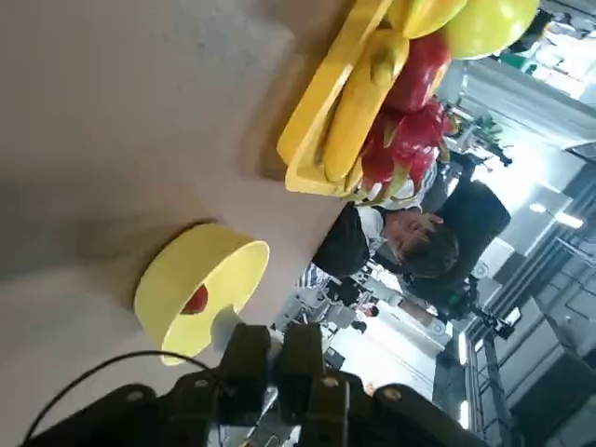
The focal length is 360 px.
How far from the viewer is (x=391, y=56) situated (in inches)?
9.65

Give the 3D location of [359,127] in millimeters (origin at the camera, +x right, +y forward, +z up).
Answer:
(58, 353, 98)

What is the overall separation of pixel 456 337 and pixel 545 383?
1581 millimetres

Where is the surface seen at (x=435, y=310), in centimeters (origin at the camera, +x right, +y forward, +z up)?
(79.7, 212.8, -49.4)

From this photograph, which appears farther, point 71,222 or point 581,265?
point 581,265

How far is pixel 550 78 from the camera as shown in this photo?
17.122 feet

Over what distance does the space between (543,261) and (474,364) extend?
6.618 ft

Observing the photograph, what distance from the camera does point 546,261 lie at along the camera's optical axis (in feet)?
18.75

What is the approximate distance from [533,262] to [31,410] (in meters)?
6.82

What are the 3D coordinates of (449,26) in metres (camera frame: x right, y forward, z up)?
(0.141, 0.340, 0.191)

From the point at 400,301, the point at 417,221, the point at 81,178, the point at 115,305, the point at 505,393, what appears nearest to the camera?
the point at 81,178

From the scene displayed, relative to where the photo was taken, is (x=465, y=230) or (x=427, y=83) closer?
(x=427, y=83)

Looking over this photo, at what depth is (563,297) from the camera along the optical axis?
5.59m

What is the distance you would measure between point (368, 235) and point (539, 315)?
595.4 cm

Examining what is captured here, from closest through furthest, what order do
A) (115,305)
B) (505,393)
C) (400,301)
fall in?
(115,305) → (400,301) → (505,393)

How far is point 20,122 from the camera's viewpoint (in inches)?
5.26

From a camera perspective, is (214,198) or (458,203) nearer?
(214,198)

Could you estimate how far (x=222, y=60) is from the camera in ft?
0.66

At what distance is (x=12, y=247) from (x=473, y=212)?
1.24 meters

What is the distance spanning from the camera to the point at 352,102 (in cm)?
33.5

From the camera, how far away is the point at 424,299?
210.7 cm

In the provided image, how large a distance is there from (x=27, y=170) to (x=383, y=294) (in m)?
2.19

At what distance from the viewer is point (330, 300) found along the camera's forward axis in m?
5.48
